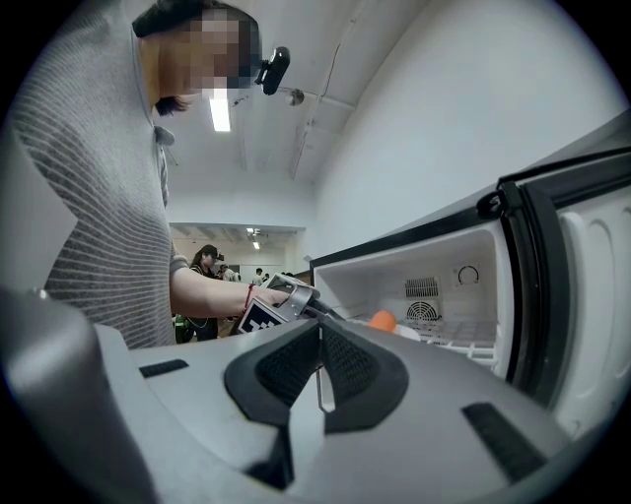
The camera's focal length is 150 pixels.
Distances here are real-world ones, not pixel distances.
spatial distance point (208, 201) to point (407, 158) - 2.92 metres
point (250, 225) distance from lens - 2.50 metres
depth reading for point (208, 201) - 2.22 metres
farther from viewpoint point (308, 297) vs point (369, 208) - point (369, 208)
estimated depth of point (272, 293) - 0.23 metres
